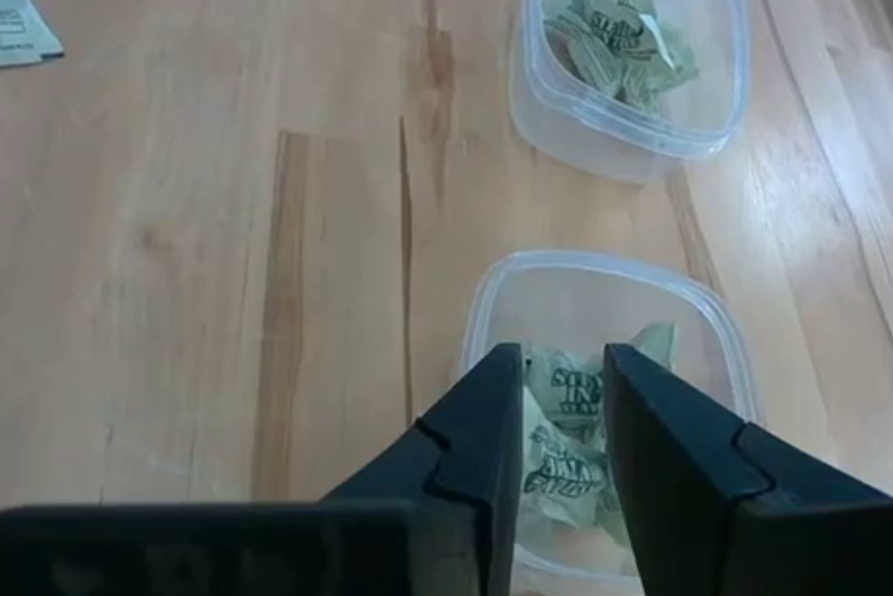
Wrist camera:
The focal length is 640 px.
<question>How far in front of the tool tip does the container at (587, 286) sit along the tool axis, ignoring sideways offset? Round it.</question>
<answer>approximately 7cm</answer>
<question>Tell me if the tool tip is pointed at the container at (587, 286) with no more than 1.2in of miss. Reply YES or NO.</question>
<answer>YES</answer>
